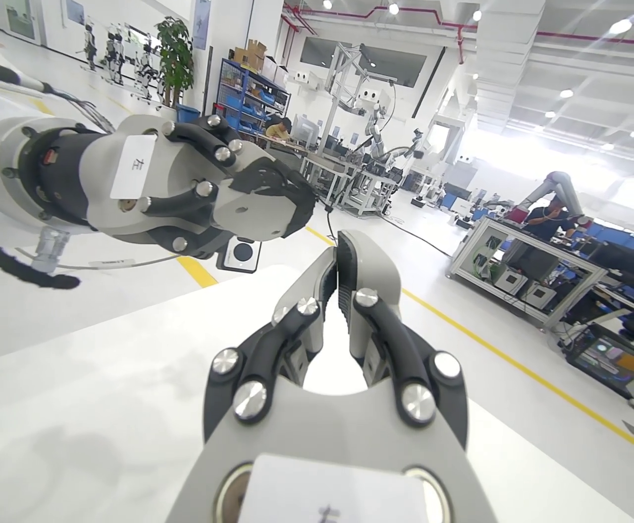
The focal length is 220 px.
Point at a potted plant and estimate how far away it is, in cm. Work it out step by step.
Pixel: (177, 60)
Opposite edges: (161, 63), (192, 59)
Apparent size = sqrt((192 - 161)**2 + (63 - 59)**2) = 31 px
True size ~ 55.3 cm
Distance from the camera = focal length * true size / apparent size = 220 * 55.3 / 31 = 392.5 cm
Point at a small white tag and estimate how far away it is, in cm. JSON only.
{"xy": [137, 149], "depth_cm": 12.4}
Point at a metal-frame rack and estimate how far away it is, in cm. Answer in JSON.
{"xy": [247, 97], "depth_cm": 449.4}
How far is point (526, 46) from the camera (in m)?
3.632
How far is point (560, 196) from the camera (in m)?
2.675
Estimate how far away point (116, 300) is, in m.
1.101
